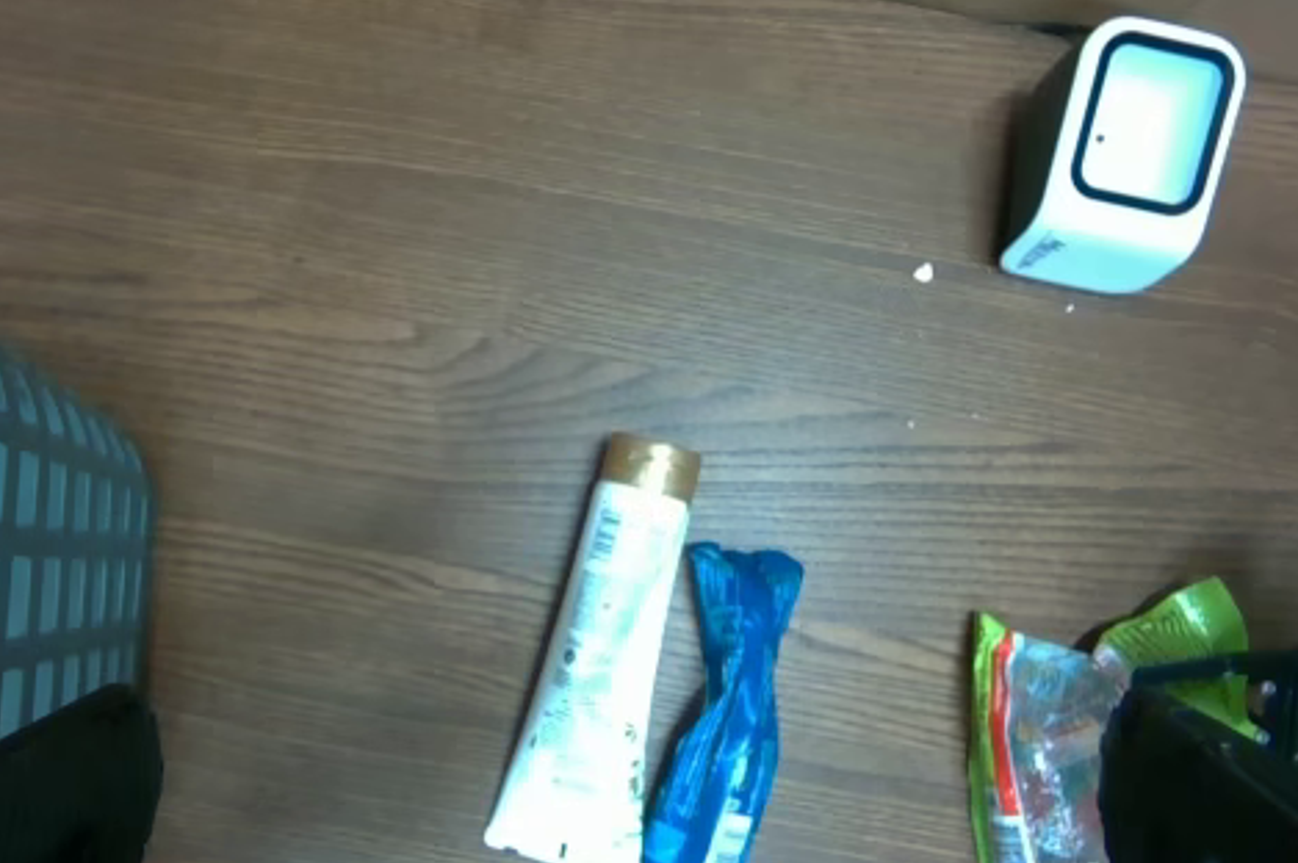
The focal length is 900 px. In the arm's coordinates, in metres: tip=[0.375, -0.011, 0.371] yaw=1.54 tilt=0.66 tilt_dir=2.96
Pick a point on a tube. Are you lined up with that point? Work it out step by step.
Tube: at (565, 820)
Spot straight below the gripper: (529, 623)
Error right in the picture ~ 0.020 m
Error up in the picture ~ -0.092 m
Picture right, in the arm's axes = (cos(yaw), sin(yaw)) = (cos(1.54), sin(1.54)) = (0.031, 1.000)
Picture up, in the arm's axes = (-sin(yaw), cos(yaw)) = (-1.000, 0.031)
Move = error right * picture right + error up * picture up = 0.020 * (0.031, 1.000) + (-0.092) * (-1.000, 0.031) = (0.093, 0.017) m
New position = tip + move = (0.375, -0.011) + (0.093, 0.017) = (0.468, 0.006) m
Distance to move = sqrt(0.093**2 + 0.017**2) = 0.095 m
Lined up (within 0.02 m)? 0.095 >= 0.02, so no
